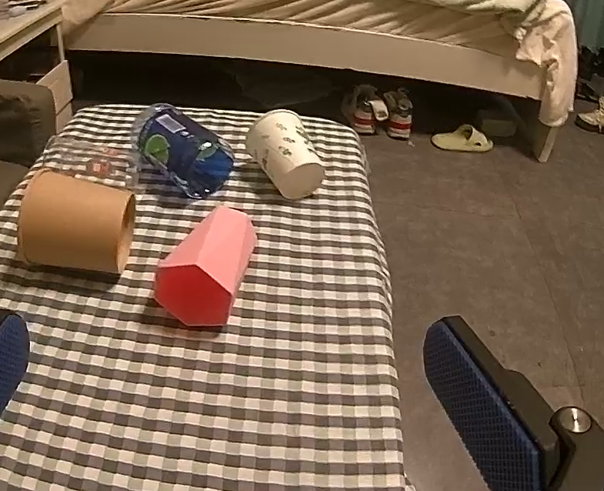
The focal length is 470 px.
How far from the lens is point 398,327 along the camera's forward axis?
1.059m

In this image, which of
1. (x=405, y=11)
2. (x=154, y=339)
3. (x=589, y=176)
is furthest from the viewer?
(x=589, y=176)

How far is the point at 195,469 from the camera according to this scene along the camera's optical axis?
288 millimetres

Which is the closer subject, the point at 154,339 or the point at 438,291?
the point at 154,339

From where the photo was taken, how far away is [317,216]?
19.47 inches

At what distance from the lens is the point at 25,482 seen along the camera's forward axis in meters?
0.251

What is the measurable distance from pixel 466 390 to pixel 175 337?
303mm

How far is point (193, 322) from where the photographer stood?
369 mm

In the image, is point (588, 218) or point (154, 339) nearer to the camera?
point (154, 339)

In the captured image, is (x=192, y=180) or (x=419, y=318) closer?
(x=192, y=180)

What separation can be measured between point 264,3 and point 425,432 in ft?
4.169

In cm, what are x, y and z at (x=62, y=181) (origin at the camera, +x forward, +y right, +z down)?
(35.8, -19.9, -5.0)

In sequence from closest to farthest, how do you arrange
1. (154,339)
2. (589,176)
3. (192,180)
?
(154,339)
(192,180)
(589,176)

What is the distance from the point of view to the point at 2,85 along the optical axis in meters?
0.796

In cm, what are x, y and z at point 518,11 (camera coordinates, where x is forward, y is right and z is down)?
(127.6, 72.5, -70.9)

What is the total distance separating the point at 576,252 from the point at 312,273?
1230 millimetres

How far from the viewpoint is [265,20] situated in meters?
1.376

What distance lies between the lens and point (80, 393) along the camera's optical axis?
31.2cm

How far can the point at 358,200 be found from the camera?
0.522 metres

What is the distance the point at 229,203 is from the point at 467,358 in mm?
418

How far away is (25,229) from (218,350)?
18.5 centimetres

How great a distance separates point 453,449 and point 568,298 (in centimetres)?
58.9

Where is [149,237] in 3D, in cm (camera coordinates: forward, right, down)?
(44.2, -14.6, -0.6)
